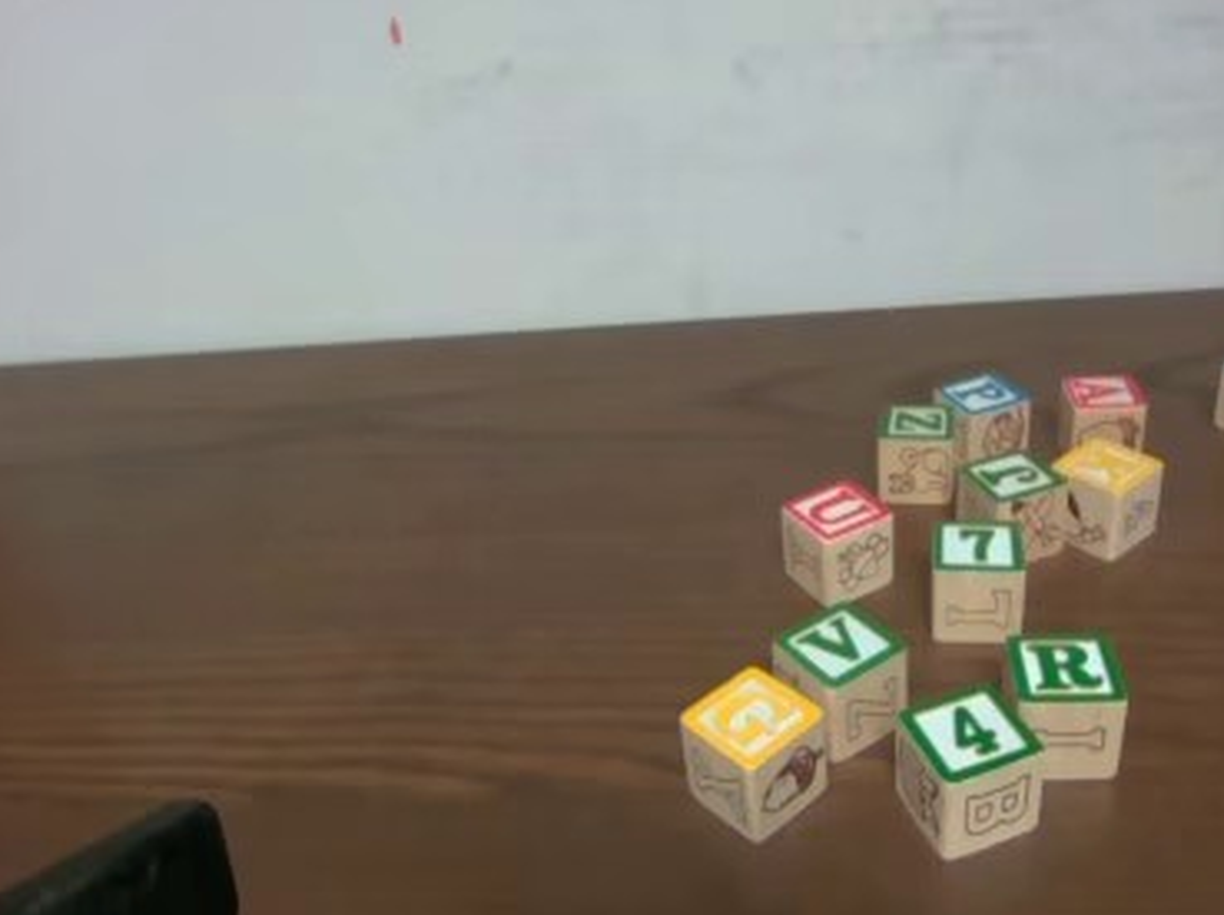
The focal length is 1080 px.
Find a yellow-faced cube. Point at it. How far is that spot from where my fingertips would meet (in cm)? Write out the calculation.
Where the fingertips would meet: pixel (726, 863), depth ≈ 9.5 cm
Yellow-faced cube: pixel (754, 727), depth ≈ 29.6 cm
Ahead = object depth - fingertip depth = 29.6 - 9.5 = 20.1 cm
Right of the fingertips ≈ 0.6 cm
Down from the fingertips ≈ 3.4 cm
Total distance = √(ahead² + right² + down²) = √(20.1² + 0.6² + 3.4²) = 20.4 cm
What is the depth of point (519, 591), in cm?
41.0
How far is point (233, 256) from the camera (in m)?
0.612
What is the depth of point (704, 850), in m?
0.299
